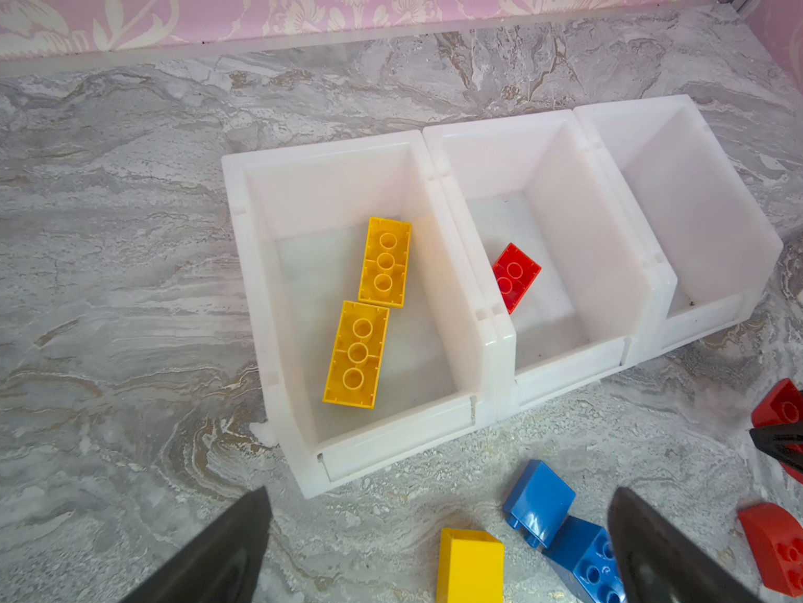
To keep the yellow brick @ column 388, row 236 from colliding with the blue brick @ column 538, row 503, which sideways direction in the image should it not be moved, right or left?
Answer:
right
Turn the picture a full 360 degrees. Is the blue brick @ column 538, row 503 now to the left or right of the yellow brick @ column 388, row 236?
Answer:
right
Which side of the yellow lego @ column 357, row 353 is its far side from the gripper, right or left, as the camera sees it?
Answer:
left
